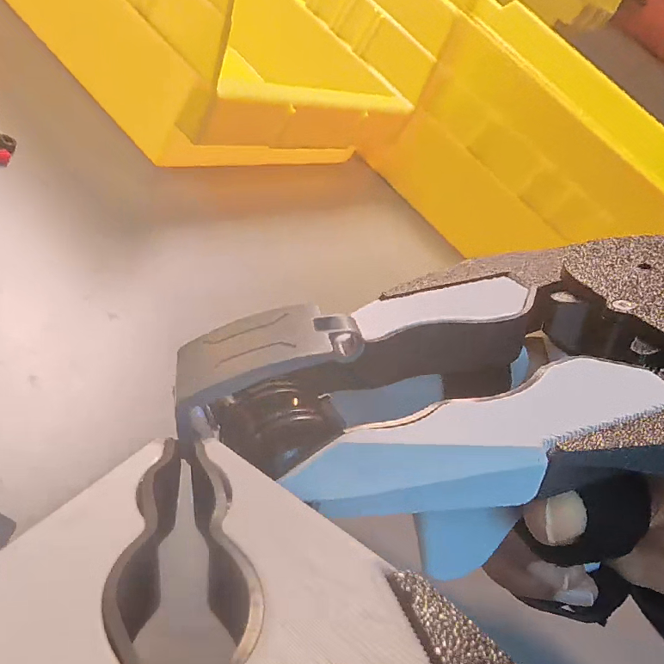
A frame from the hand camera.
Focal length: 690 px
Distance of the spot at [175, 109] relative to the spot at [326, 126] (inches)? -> 4.1
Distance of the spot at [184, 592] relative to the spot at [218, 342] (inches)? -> 3.4
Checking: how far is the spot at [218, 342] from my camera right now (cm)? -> 15.3
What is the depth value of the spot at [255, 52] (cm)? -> 55.2
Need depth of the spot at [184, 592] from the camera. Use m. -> 0.194
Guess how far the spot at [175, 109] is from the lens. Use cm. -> 35.9
